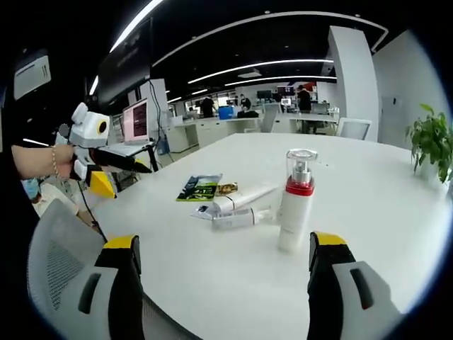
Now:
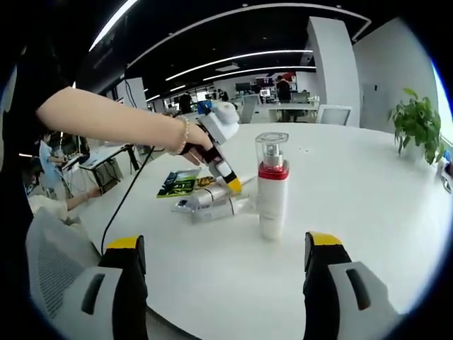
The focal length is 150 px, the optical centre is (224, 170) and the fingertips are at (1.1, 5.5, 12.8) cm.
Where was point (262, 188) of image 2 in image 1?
[287, 201]
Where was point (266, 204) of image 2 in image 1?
[288, 217]
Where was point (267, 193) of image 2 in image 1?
[291, 207]
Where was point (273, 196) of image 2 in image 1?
[296, 211]
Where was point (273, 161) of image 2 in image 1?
[301, 178]
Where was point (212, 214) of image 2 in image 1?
[233, 222]
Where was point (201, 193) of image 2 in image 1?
[222, 200]
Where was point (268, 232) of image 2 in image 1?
[287, 245]
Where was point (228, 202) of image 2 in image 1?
[250, 212]
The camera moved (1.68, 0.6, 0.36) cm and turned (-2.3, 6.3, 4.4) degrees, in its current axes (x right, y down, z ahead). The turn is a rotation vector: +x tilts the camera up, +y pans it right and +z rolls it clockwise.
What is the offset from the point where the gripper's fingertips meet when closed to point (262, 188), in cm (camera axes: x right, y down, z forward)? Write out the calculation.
In image 1: (287, 201)
Lens distortion: small
With the camera's turn undone = (287, 201) rotated by (2.3, -6.3, -4.4) degrees = (270, 190)
Shift in x = 270 - 262 = 8 px, too small to triangulate
Depth by eye ≈ 18.9 cm
Right of the camera ≈ 5.0 cm
Down from the camera ≈ 2.3 cm
From the fingertips = (right, down, depth) - fingertips = (5.0, 2.3, 18.9) - (1.1, 5.5, 12.8) = (3.9, -3.2, 6.1) cm
Would the fingertips close on that exact spot? no
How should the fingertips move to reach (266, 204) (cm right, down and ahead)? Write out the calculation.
In image 1: (288, 217)
Lens distortion: small
With the camera's turn undone = (288, 217) rotated by (2.3, -6.3, -4.4) degrees = (272, 205)
Shift in x = 272 - 266 = 6 px, too small to triangulate
Depth by eye ≈ 19.6 cm
Right of the camera ≈ 5.7 cm
Down from the camera ≈ 4.6 cm
From the fingertips = (right, down, depth) - fingertips = (5.7, 4.6, 19.6) - (1.1, 5.5, 12.8) = (4.6, -0.9, 6.8) cm
Would the fingertips close on that exact spot? no
